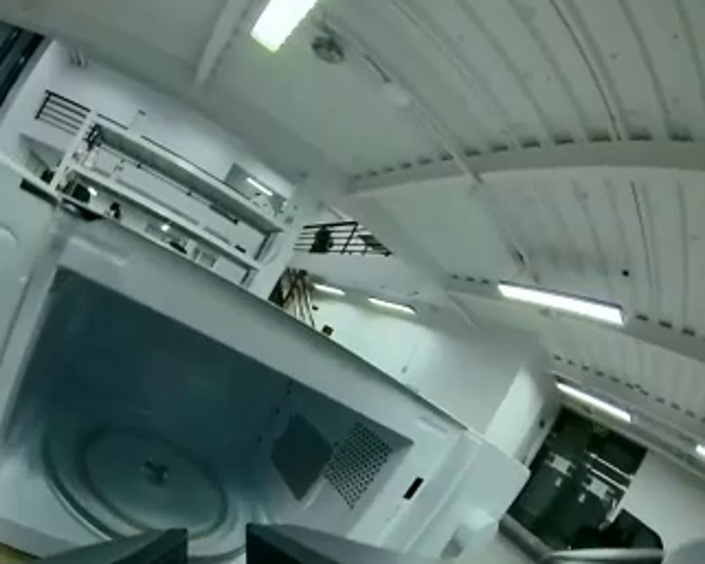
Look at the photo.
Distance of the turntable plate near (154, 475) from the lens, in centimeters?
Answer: around 25.9 cm
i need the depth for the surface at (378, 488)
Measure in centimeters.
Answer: around 25.3 cm
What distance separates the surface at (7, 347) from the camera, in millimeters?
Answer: around 105 mm
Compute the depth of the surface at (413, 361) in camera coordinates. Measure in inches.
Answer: around 231.6 in
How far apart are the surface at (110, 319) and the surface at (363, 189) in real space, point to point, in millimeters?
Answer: around 3570 mm
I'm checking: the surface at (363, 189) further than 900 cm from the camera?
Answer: nope
